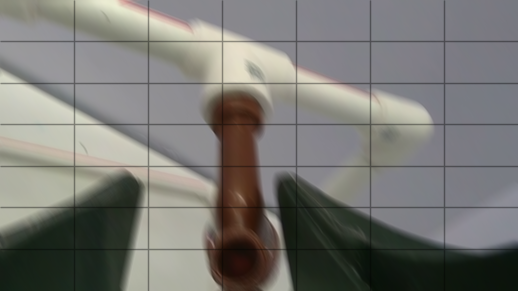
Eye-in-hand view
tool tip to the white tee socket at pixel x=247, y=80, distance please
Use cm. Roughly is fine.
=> 6
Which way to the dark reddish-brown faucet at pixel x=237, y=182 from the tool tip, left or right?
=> right
